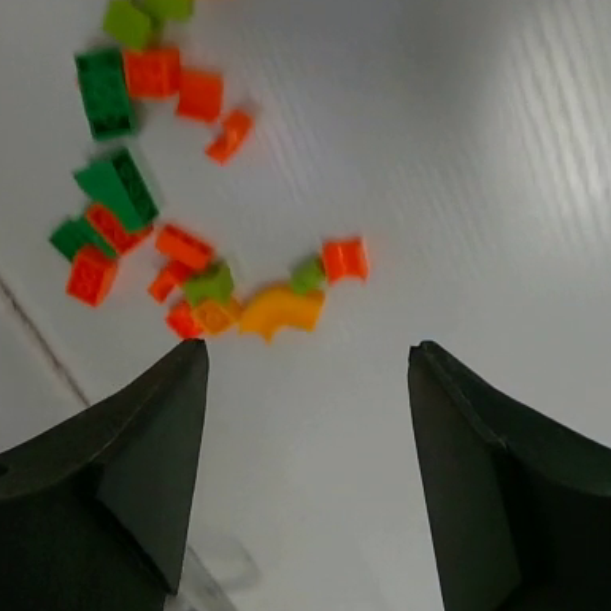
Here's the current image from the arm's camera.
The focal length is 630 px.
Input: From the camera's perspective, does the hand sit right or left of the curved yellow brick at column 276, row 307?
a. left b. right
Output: b. right
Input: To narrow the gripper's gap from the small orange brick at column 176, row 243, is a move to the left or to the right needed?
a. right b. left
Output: b. left
